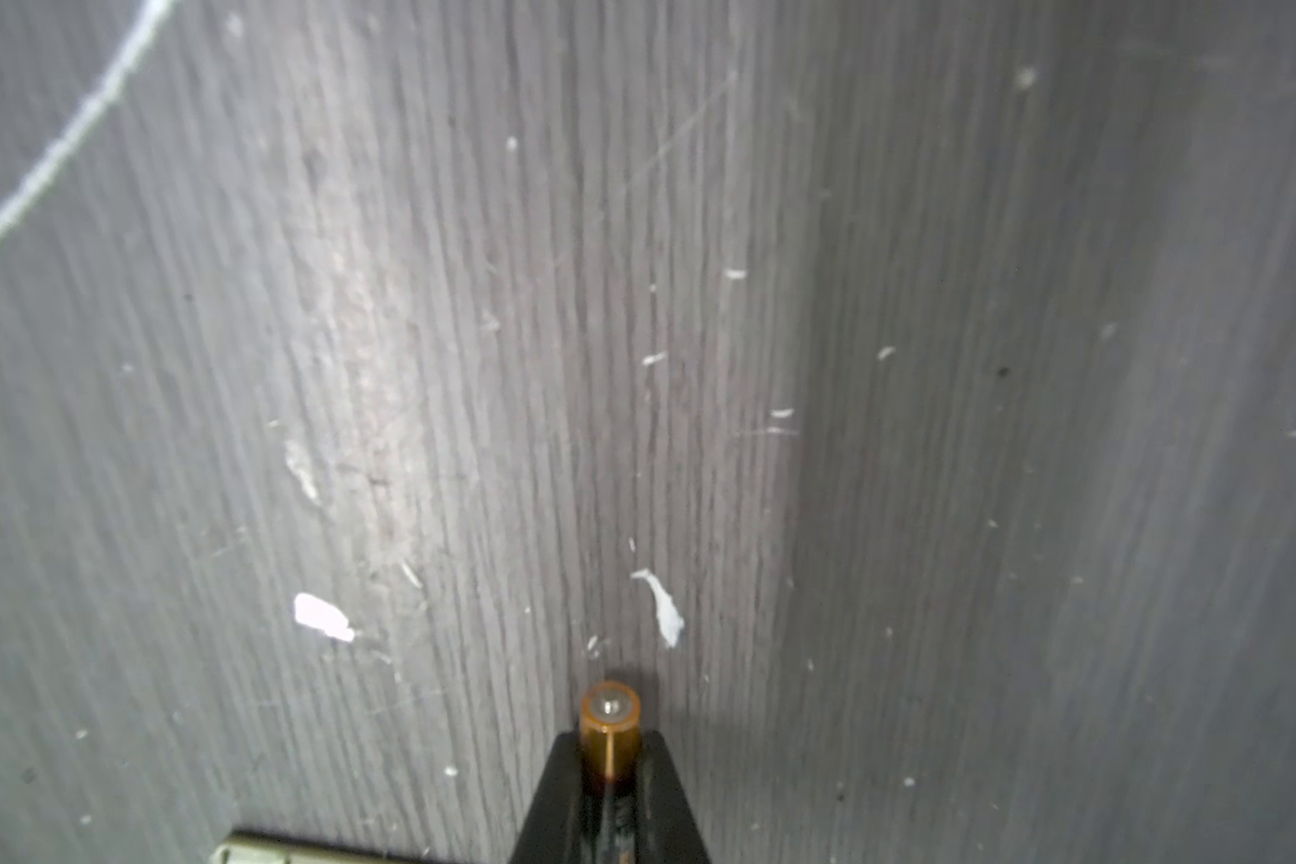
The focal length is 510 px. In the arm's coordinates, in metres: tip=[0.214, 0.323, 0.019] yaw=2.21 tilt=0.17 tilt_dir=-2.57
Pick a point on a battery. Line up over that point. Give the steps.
Battery: pixel (607, 705)
Where the gripper would land: (600, 758)
Offset right in the image ≈ 0.001 m
Offset up in the image ≈ 0.013 m
Image right, in the arm's axes = (cos(yaw), sin(yaw)) = (cos(2.21), sin(2.21)) = (-0.597, 0.803)
Image up, in the arm's axes = (-sin(yaw), cos(yaw)) = (-0.803, -0.597)
Move = offset right * image right + offset up * image up = 0.001 * (-0.597, 0.803) + 0.013 * (-0.803, -0.597) = (-0.011, -0.007) m
Target = tip + move = (0.214, 0.323) + (-0.011, -0.007) = (0.203, 0.316) m
Distance to move = sqrt((-0.011)^2 + (-0.007)^2) = 0.013 m
Lined up before the move (within 0.02 m)? 0.013 < 0.02, so yes
